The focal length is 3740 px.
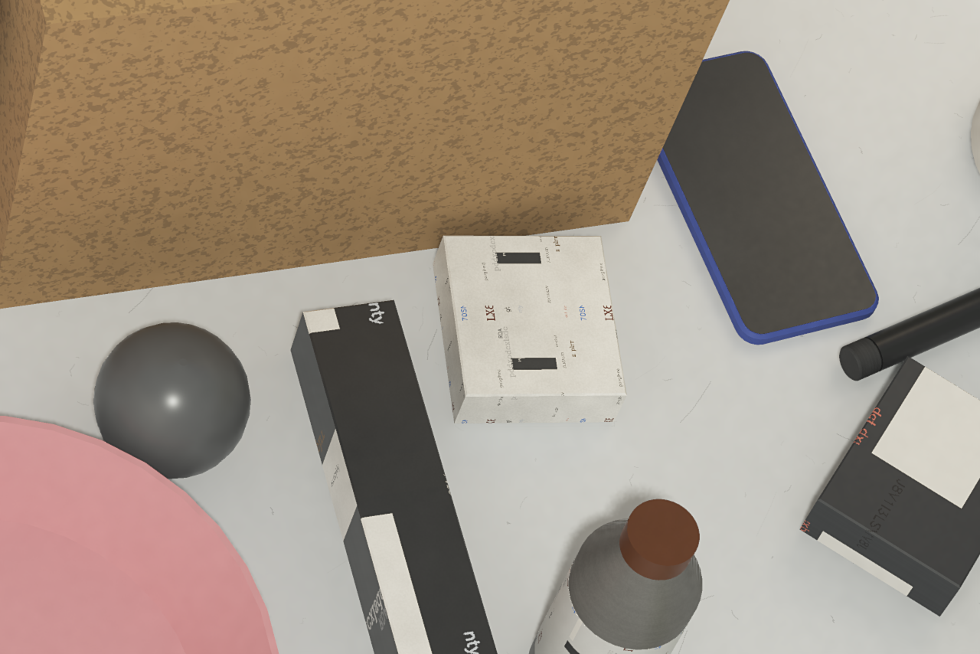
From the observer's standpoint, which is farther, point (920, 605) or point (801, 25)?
point (801, 25)

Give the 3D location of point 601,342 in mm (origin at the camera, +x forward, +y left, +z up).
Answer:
(1662, -49, -7)

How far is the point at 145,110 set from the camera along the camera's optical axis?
152.7cm

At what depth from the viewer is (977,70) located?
1.818 m

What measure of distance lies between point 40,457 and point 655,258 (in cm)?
31.9

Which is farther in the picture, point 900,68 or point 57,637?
point 900,68

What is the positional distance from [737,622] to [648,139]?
218 mm

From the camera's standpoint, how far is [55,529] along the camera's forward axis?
1.582 metres

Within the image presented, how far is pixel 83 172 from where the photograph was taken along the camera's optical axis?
61.26 inches

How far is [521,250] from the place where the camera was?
1678 mm

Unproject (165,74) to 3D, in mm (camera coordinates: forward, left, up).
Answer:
(1507, 131, 102)

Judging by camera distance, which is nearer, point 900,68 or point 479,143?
point 479,143

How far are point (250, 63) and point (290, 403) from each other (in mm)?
189

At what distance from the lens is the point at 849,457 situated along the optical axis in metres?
1.655

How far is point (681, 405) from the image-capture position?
1.686 m

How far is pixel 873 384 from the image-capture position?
171.3 cm

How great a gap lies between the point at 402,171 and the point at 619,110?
99 millimetres
